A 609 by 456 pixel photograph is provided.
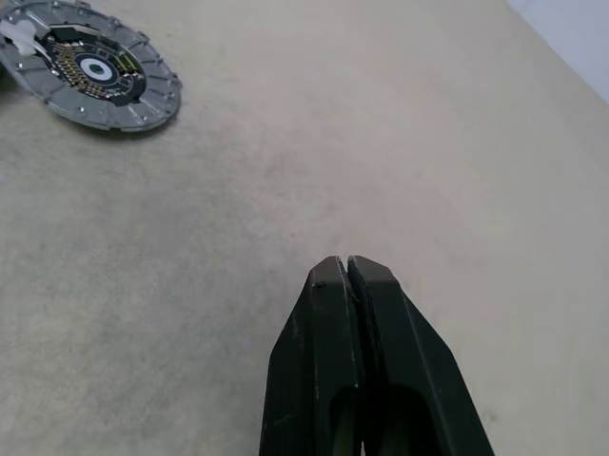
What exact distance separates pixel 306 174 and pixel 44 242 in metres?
0.126

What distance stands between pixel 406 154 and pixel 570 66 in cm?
47.9

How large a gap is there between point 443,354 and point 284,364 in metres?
0.028

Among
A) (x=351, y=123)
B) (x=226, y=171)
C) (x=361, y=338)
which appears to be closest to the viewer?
(x=361, y=338)

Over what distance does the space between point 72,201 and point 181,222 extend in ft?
0.136

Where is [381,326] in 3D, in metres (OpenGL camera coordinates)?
(0.014, -0.017, -0.065)

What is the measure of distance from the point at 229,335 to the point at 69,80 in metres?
0.129

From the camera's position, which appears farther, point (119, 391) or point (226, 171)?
point (226, 171)

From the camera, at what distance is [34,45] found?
0.157 metres

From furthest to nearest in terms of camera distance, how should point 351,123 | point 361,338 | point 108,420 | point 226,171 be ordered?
point 351,123 > point 226,171 > point 108,420 > point 361,338

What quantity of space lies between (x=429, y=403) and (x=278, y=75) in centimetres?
22.0

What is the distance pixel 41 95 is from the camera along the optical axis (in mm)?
150

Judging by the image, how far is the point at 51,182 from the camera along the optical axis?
0.475ft

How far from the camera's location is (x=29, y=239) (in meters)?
0.132

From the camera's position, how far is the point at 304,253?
18.2 cm

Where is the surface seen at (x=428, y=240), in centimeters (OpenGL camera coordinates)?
(7.8, -0.7, -22.7)

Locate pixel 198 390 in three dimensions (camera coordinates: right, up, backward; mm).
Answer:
(-36, -58, -133)

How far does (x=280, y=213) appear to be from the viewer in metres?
0.187

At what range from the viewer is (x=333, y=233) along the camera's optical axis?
0.196 meters

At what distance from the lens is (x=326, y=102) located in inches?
9.68

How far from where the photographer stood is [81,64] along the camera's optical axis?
0.552 ft

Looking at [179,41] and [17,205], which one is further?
[179,41]

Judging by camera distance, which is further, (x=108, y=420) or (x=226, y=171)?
(x=226, y=171)
